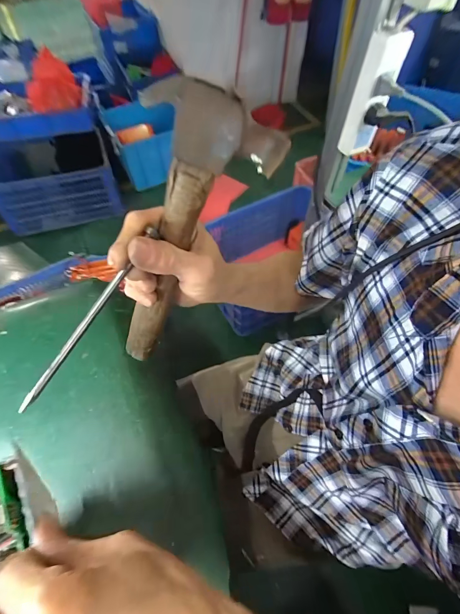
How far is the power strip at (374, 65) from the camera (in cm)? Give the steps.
Opposite edges: (393, 31), (344, 155)
Physical size ≈ 21.2 cm
Apparent size = √((393 - 344)² + (155 - 31)²) = 133 px
Focal length ≈ 300 px
Distance = focal length × physical size / apparent size = 300 × 21.2 / 133 = 47.8 cm
